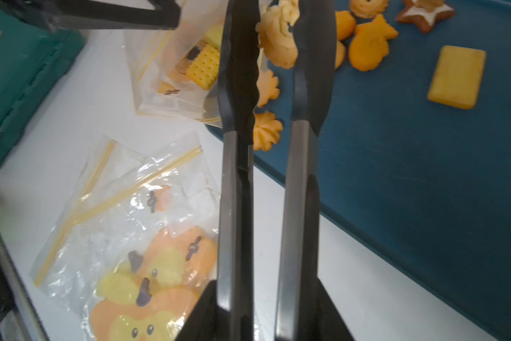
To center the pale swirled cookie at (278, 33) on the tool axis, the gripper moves 0.3 in right and 3.4 in up.
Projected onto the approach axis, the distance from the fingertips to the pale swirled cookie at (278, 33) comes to 2.5 in.
